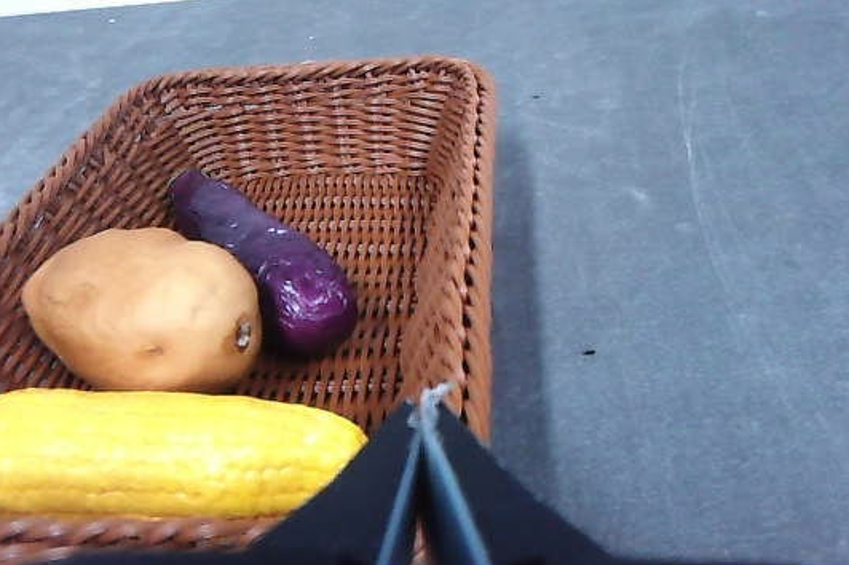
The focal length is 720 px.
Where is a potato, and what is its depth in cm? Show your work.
Pixel: (142, 310)
Edge pixels: (24, 307), (259, 312)
Apparent size = sqrt((259 - 24)^2 + (312 - 307)^2) = 235 px
Real size ≈ 8.1 cm
Depth = focal length * real size / apparent size = 720 * 8.1 / 235 = 24.8 cm
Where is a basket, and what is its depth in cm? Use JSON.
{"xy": [366, 152], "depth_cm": 38.8}
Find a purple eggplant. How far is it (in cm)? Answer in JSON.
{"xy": [310, 307], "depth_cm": 25.7}
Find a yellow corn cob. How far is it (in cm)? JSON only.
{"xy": [40, 450], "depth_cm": 20.5}
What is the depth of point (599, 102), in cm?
45.9
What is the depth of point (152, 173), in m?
0.359
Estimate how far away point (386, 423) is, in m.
0.116
